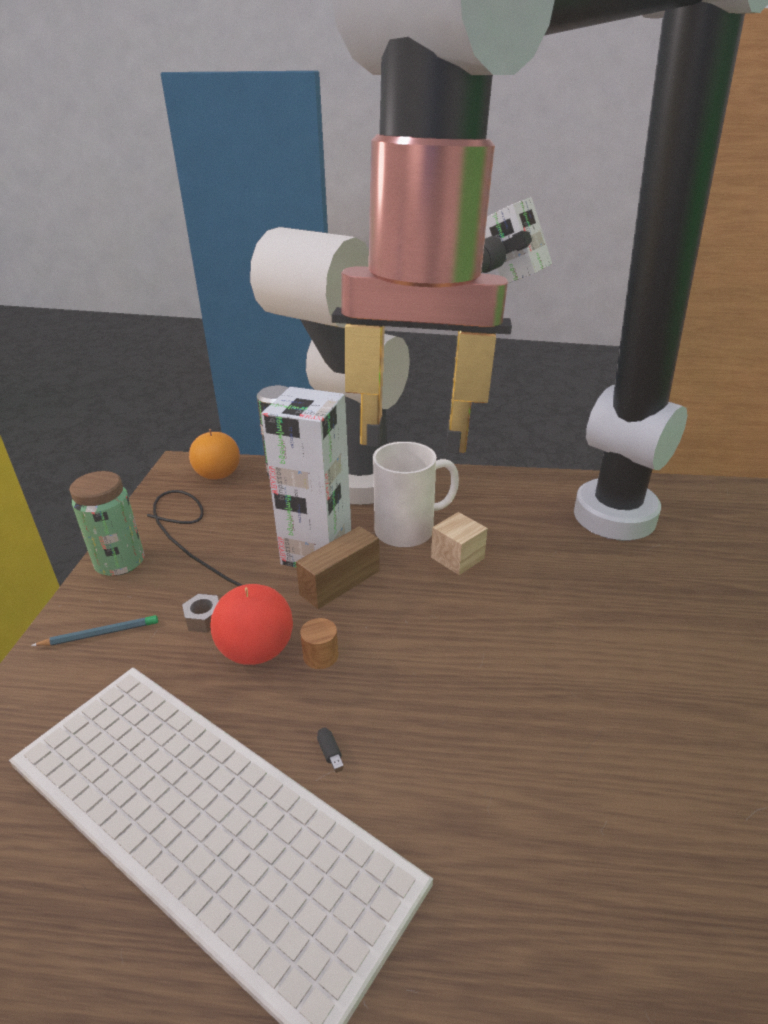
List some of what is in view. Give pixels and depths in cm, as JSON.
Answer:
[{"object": "box", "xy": [307, 470], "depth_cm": 70.9}, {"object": "block", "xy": [338, 567], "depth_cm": 73.1}]

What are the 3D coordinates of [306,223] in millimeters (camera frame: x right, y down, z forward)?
(-263, -980, 2188)

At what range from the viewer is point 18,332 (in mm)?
4246

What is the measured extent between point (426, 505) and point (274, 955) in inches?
19.68

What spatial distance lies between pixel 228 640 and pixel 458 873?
0.291 meters

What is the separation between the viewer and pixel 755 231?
1.290 m

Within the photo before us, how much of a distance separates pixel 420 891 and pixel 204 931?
15.5 centimetres

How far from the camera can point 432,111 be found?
344 millimetres

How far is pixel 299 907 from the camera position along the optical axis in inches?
18.16

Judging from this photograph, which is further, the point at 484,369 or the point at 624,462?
the point at 624,462

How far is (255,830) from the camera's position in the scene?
0.508 m

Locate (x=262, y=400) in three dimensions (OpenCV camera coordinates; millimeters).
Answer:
(-169, -155, 894)

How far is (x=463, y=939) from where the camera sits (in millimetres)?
459

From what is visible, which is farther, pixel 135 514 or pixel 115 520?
pixel 135 514

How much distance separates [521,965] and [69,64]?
478.4 cm

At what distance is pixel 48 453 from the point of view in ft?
9.539

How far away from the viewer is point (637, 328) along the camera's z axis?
2.274ft

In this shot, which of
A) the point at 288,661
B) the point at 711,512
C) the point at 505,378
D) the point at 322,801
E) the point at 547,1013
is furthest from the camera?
the point at 505,378
